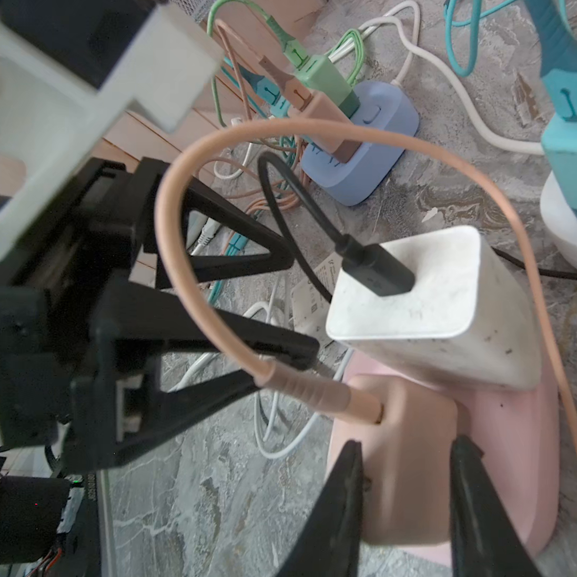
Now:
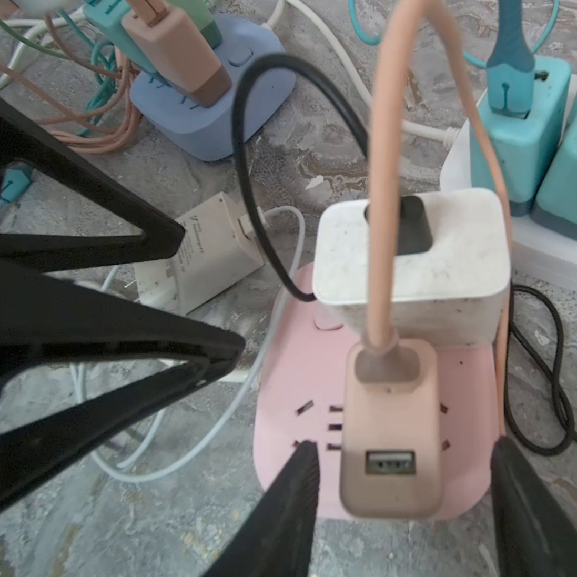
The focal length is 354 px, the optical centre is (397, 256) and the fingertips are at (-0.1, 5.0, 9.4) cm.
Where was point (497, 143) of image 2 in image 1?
[570, 156]
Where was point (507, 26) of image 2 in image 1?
[543, 30]
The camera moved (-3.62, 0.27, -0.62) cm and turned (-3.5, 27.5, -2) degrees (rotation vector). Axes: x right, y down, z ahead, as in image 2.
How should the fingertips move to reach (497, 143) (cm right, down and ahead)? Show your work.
In image 1: (570, 156)
Lens distortion: small
Without the rotation = (570, 156) rotated by (3.5, -27.5, 2) degrees = (393, 146)
Shift in x = 393 - 497 = -104 px
Pixels from centre = 393 - 397 = -4 px
Depth = (focal length * move right - pixels from centre * move ahead) / shift = (354 * (-3.62) - (-4) * (-0.62)) / (-104) = (-1281.48 - 2.48) / (-104) = -1283.96 / (-104) = 12.3 cm
Right of the camera ≈ 3.5 cm
Down from the camera ≈ -3.7 cm
Offset = (right, down, depth) - fingertips = (3.5, -3.7, 12.3) - (-0.1, 5.0, 9.4) = (3.6, -8.7, 2.9) cm
Between the fingers? no
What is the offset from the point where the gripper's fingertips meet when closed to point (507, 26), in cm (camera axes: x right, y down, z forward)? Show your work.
In image 1: (543, 30)
Lens distortion: small
Without the rotation = (543, 30) rotated by (3.5, -27.5, 2) degrees = (375, 20)
Shift in x = 375 - 507 = -132 px
Pixels from centre = 375 - 397 = -22 px
Depth = (focal length * move right - pixels from centre * move ahead) / shift = (354 * (-3.62) - (-22) * (-0.62)) / (-132) = (-1281.48 - 13.64) / (-132) = -1295.12 / (-132) = 9.8 cm
Right of the camera ≈ 3.1 cm
Down from the camera ≈ -6.0 cm
Offset = (right, down, depth) - fingertips = (3.1, -6.0, 9.8) - (-0.1, 5.0, 9.4) = (3.2, -11.0, 0.4) cm
Between the fingers? no
